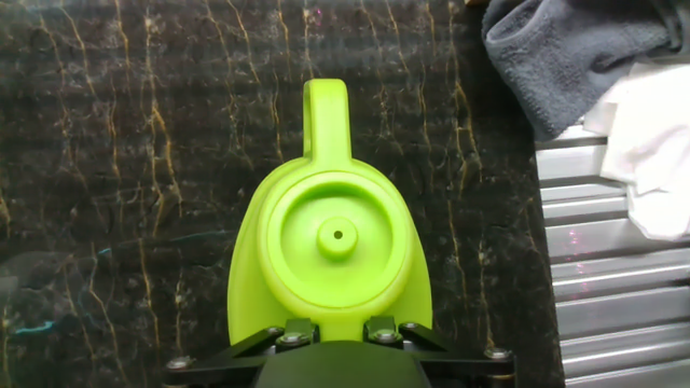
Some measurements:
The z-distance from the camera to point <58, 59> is 44.2 centimeters.
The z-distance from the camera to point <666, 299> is 52.0 centimeters.
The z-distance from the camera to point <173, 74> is 45.6 centimeters.
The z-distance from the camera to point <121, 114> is 44.8 centimeters.
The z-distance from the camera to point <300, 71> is 47.3 centimeters.
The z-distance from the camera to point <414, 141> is 48.6 centimeters.
